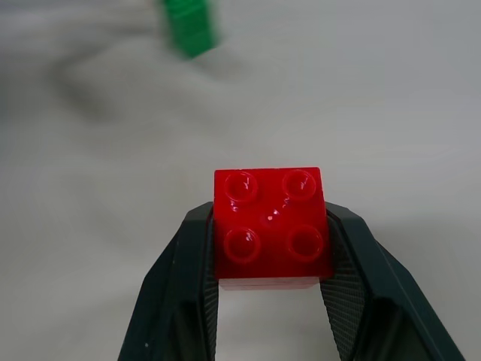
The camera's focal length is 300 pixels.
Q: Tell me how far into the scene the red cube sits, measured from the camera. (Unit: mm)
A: Around 79 mm.
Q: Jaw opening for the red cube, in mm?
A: Around 30 mm.
